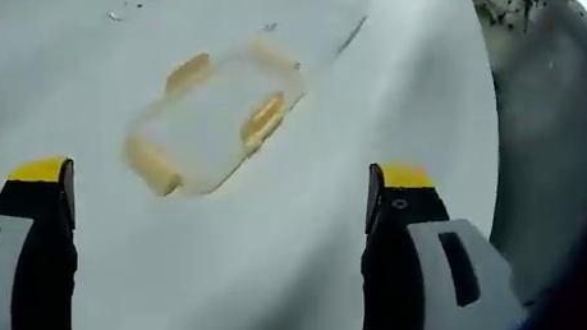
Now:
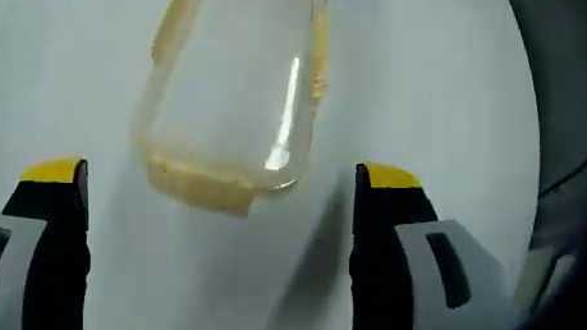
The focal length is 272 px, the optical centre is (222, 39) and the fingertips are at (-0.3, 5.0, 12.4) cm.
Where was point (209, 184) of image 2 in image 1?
[163, 174]
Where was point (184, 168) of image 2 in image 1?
[152, 157]
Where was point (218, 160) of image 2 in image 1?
[174, 162]
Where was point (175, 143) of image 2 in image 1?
[155, 142]
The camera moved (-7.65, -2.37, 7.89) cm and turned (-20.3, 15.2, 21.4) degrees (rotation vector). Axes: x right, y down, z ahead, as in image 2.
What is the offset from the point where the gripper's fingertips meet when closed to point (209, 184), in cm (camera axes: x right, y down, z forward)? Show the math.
Same point in image 1: (163, 174)
Lens distortion: noticeable, but triangulation still works here
With the camera's turn undone = (163, 174) rotated by (20.3, -15.2, -21.4) degrees = (130, 99)
Disparity in y = 99 − 184 = -85 px
Pixels from centre = 99 − 39 = 60 px
Depth = (focal length × move down − pixels from centre × move ahead) / disparity = (272 × (-2.37) − 60 × 7.89) / (-85) = (-644.64 − 473.4) / (-85) = -1118.04 / (-85) = 13.2 cm
Right of the camera ≈ -0.7 cm
Down from the camera ≈ 7.9 cm
From the fingertips = (right, down, depth) − fingertips = (-0.7, 7.9, 13.2) − (-0.3, 5.0, 12.4) = (-0.4, 2.9, 0.8) cm
Between the fingers? no
